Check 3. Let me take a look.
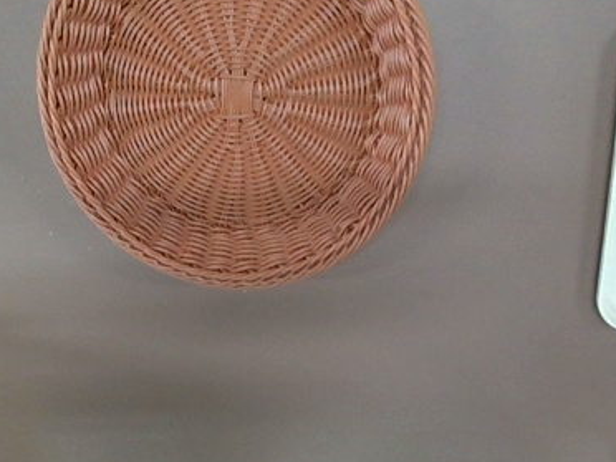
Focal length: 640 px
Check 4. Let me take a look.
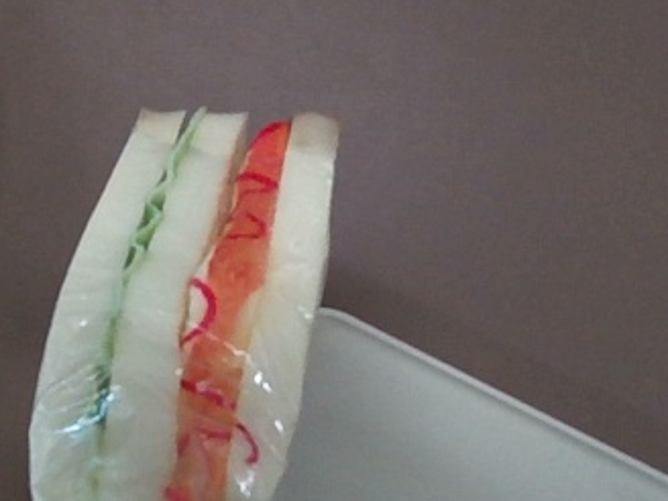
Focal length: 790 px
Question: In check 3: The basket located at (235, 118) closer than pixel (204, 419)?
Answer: yes

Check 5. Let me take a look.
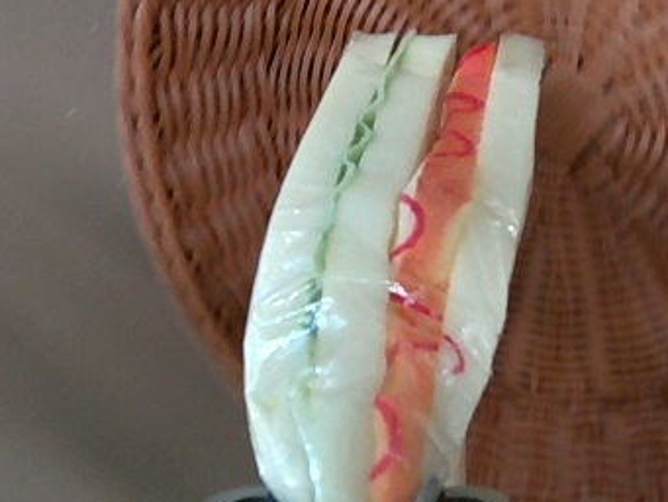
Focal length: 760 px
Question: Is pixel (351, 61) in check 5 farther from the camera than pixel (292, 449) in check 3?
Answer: no

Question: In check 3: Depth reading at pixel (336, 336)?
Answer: roughly 585 mm

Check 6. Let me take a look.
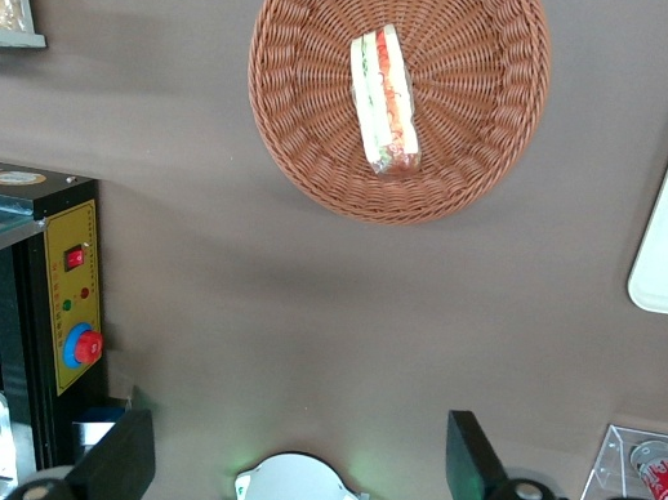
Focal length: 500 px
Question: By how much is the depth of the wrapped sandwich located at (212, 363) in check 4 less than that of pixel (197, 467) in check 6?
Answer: 625 mm

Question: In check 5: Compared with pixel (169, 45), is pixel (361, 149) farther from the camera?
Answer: no

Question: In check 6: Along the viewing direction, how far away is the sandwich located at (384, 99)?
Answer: roughly 452 mm

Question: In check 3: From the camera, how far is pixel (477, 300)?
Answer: roughly 574 mm

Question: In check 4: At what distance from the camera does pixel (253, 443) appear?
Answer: roughly 137 mm

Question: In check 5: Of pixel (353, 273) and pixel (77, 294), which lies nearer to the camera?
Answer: pixel (353, 273)

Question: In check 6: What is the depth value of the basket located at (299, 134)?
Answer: roughly 553 mm

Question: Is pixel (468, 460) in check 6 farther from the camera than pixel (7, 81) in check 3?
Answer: no

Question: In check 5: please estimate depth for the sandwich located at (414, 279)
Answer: roughly 141 mm

